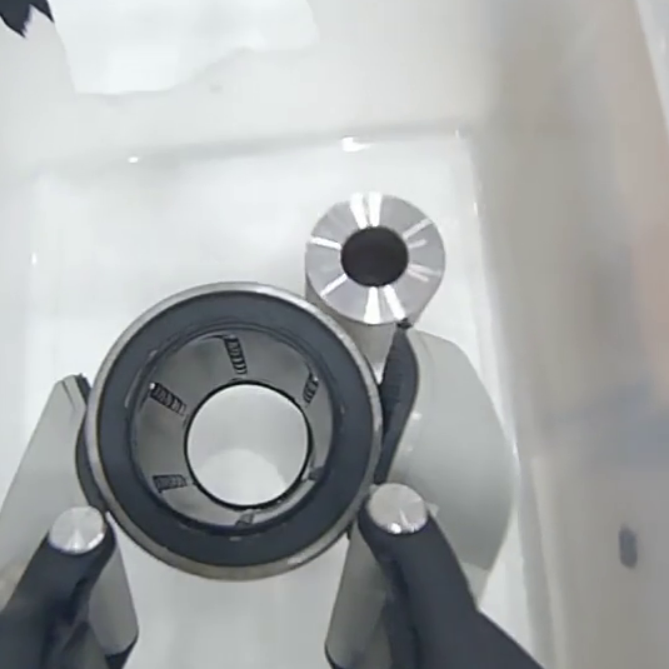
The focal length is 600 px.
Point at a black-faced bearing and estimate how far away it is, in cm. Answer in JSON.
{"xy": [115, 445], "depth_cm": 10.4}
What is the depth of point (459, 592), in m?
0.08
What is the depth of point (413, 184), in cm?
22.0
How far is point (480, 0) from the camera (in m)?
0.17
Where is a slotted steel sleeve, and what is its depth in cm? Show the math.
Location: (373, 274)
Edge pixels: (311, 232), (424, 309)
Span in the image = sqrt((424 - 311)**2 + (309 - 232)**2) = 137 px
Real span ~ 3.7 cm
Distance from the camera = focal length * real span / span in the image = 600 * 3.7 / 137 = 16.2 cm
